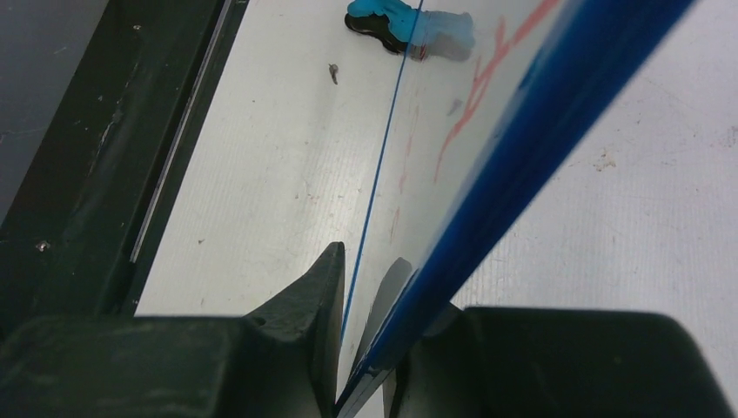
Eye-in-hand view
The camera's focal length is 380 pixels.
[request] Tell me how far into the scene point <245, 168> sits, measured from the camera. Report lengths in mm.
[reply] 336 mm
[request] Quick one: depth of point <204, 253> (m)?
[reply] 0.317 m
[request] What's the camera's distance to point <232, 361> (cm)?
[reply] 3.2 cm
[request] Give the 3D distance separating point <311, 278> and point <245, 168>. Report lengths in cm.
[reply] 25.0 cm
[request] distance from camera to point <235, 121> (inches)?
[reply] 13.9 in
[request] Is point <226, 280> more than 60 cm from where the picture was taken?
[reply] no
